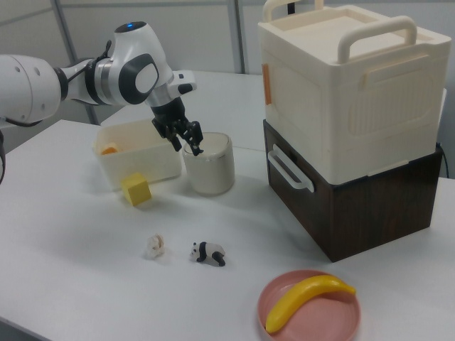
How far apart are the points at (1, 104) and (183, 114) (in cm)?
47.1
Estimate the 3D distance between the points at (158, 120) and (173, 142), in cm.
10.7
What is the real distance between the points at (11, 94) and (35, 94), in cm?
3.7
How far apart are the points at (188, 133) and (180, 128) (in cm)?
2.5
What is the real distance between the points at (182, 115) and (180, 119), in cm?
1.1
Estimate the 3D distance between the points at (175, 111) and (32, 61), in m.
0.386
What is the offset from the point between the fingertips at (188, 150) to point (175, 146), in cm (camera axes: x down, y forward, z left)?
-1.1, 0.5, 3.2
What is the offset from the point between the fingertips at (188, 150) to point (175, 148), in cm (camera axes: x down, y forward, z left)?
-0.6, 0.6, 3.4
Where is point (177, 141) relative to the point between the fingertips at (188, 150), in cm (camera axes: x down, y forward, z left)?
-2.4, 0.6, 2.8
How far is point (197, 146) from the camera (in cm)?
108.4
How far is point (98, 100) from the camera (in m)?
0.893
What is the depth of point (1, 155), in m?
0.573
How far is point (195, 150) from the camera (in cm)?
108.8
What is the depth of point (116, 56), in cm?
85.9
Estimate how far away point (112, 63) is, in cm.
85.4
